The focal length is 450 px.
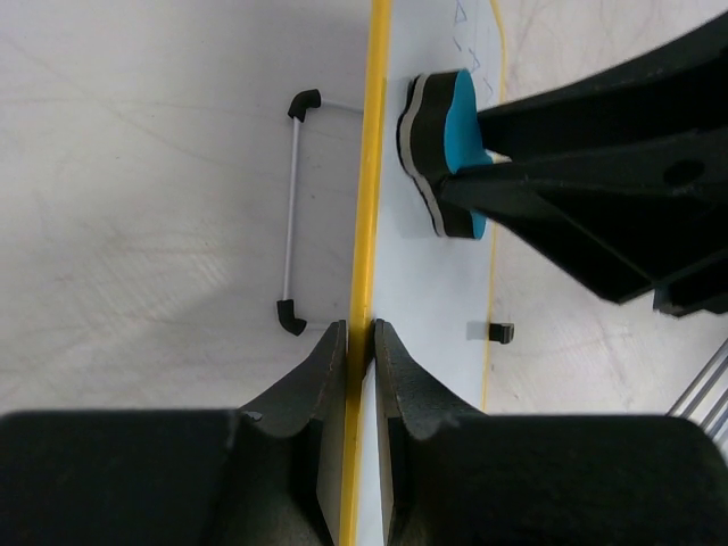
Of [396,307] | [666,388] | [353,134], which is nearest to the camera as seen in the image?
[396,307]

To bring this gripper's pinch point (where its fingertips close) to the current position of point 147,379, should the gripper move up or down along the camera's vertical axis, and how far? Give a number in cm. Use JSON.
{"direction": "down", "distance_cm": 4.0}

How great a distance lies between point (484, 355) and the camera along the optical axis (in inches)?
13.28

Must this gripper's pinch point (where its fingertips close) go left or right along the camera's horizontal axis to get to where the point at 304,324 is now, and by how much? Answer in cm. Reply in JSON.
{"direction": "left", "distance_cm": 3.9}

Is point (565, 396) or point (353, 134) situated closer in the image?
point (353, 134)

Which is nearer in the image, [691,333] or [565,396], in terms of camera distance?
[565,396]

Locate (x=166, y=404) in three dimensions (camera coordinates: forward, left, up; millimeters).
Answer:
(260, 117, -73)

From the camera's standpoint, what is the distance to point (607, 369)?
1.336ft

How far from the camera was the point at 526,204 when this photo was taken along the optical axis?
156 millimetres

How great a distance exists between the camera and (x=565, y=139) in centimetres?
16.5

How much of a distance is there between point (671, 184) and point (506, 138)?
6.9 cm

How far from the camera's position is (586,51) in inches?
15.26

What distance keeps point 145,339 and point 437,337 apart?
0.545 feet

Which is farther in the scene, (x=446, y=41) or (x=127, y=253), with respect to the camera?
(x=127, y=253)

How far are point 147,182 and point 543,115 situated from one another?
0.21 metres

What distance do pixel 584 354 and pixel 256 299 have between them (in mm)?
292

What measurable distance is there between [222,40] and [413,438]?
29.5 centimetres

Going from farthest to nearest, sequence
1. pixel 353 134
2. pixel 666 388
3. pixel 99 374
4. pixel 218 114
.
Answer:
pixel 666 388 > pixel 353 134 > pixel 218 114 > pixel 99 374

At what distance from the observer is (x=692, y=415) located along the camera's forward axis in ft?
1.49

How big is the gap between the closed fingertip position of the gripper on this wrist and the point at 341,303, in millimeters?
153

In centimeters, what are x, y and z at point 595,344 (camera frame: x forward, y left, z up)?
(40.1, -20.7, -5.8)

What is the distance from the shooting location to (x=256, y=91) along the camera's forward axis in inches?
10.98

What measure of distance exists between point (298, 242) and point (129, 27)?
15.5 cm

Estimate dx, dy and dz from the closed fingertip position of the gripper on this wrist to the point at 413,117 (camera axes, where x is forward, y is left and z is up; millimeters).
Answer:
(7, -18, 74)

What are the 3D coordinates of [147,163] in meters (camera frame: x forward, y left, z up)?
(0.256, 0.126, 0.067)

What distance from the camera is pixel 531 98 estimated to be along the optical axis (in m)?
0.16

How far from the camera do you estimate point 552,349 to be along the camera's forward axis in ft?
1.24
